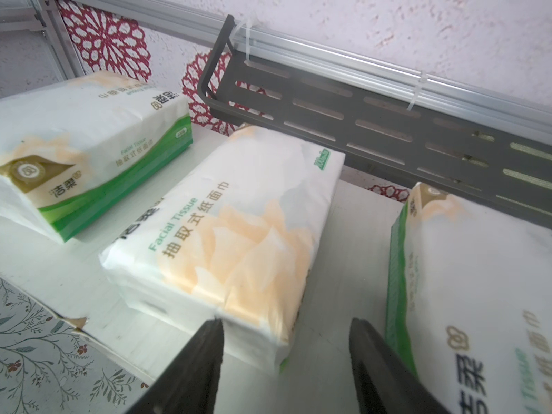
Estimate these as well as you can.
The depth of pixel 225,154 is 147 millimeters.
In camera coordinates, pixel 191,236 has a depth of 103 millimeters.
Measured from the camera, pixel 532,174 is 259 millimeters away.
